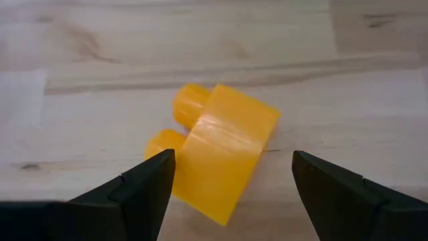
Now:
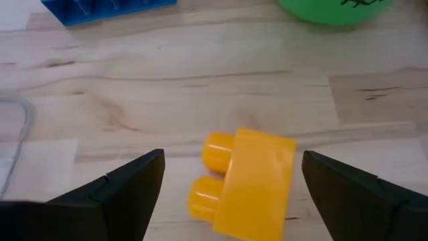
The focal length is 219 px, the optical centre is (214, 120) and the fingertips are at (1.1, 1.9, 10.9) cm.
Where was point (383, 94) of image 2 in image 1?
[389, 21]
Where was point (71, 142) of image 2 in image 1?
[39, 74]
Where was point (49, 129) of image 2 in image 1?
[14, 59]
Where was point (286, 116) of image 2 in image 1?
[277, 46]
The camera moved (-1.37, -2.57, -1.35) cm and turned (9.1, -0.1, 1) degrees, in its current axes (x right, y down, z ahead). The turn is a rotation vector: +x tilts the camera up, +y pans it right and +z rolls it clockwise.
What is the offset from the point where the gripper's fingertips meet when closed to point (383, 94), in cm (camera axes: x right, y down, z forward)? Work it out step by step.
Same point in image 1: (389, 21)
Lens distortion: small
Without the rotation = (389, 21) rotated by (-9.1, 0.1, -1) degrees = (378, 57)
Shift in y = 57 − 94 = -37 px
Pixels from centre = 57 − 120 = -63 px
Depth = (focal length × move down − pixels from centre × move ahead) / shift = (219 × (-2.57) − (-63) × (-1.35)) / (-37) = (-562.83 − 85.05) / (-37) = -647.88 / (-37) = 17.5 cm
Right of the camera ≈ 13.7 cm
Down from the camera ≈ -2.1 cm
Offset = (right, down, depth) − fingertips = (13.7, -2.1, 17.5) − (1.1, 1.9, 10.9) = (12.6, -4.0, 6.6) cm
Is that point where the fingertips would close? no
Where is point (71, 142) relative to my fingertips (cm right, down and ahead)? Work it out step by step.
Same point in image 1: (39, 74)
Lens distortion: small
Without the rotation = (39, 74) rotated by (-9.1, 0.1, -1) degrees = (43, 112)
Shift in y = 112 − 142 = -30 px
Pixels from centre = 112 − 120 = -8 px
Depth = (focal length × move down − pixels from centre × move ahead) / shift = (219 × (-2.57) − (-8) × (-1.35)) / (-30) = (-562.83 − 10.8) / (-30) = -573.63 / (-30) = 19.1 cm
Right of the camera = (x − centre x) × depth / focal length = (71 − 214) × 19.1 / 219 = -12.5 cm
Down from the camera = (y − centre y) × depth / focal length = (142 − 120) × 19.1 / 219 = 1.9 cm
Offset = (right, down, depth) − fingertips = (-12.5, 1.9, 19.1) − (1.1, 1.9, 10.9) = (-13.6, 0.0, 8.2) cm
Is that point where the fingertips would close? no
